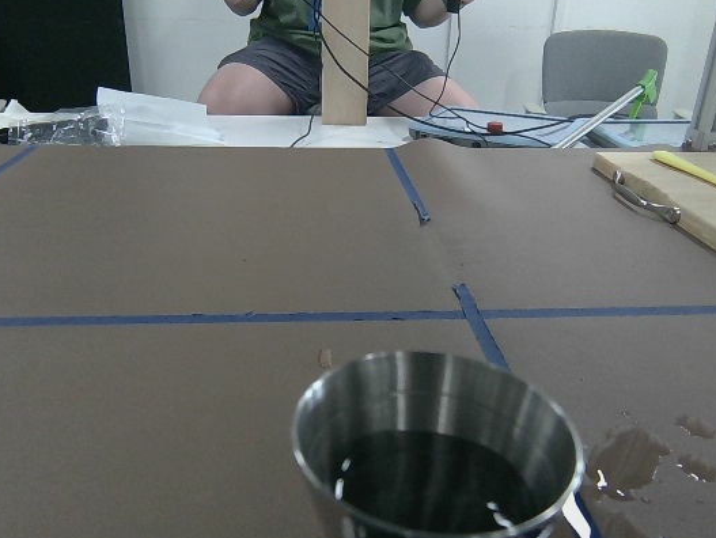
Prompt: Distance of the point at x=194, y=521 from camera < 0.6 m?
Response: yes

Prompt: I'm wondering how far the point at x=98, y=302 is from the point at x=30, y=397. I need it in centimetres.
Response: 9.6 cm

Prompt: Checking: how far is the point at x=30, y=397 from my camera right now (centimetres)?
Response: 30.2 cm

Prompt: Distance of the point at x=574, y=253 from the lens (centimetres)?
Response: 47.4 cm

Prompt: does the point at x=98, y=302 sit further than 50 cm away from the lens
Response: no

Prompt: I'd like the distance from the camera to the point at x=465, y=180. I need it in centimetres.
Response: 63.7 cm

